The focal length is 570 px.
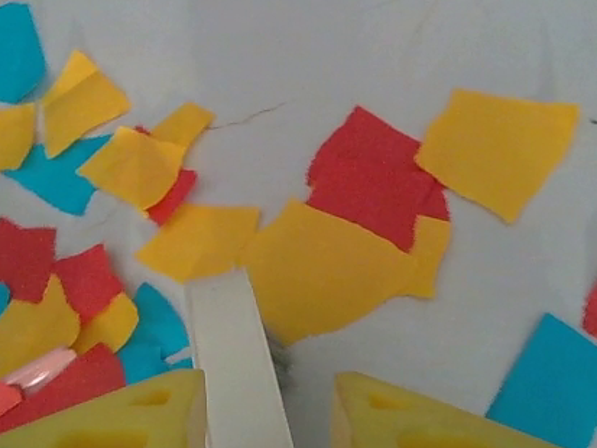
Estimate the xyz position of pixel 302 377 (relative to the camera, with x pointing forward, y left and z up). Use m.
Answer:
(0.254, -0.002, -0.067)

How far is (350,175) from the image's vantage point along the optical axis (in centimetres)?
28.1

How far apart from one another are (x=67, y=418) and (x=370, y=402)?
4.1 cm

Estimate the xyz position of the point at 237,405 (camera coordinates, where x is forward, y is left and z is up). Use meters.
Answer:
(0.156, 0.017, -0.049)

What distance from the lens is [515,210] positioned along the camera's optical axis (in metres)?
0.27

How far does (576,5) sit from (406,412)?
0.973 ft

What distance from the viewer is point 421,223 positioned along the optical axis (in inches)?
10.65

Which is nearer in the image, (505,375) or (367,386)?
(367,386)

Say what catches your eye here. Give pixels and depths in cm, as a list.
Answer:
- brush (236,354): 16.6 cm

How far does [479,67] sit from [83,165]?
0.21m

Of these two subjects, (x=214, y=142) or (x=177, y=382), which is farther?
(x=214, y=142)

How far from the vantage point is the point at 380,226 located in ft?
0.89

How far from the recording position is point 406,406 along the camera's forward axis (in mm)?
82

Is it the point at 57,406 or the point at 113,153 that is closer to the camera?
the point at 57,406

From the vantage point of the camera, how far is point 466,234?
0.27 metres

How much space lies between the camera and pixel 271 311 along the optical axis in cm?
26.3

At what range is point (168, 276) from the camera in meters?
0.27

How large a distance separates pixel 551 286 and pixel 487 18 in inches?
5.74
